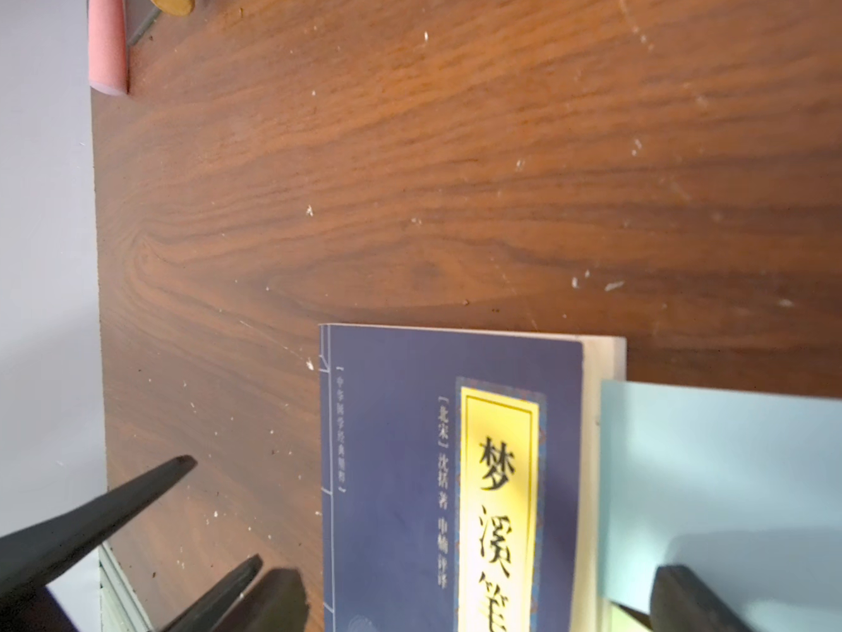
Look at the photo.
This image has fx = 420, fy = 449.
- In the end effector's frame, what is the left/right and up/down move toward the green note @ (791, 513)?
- Move the gripper 68 millimetres right and 18 millimetres up.
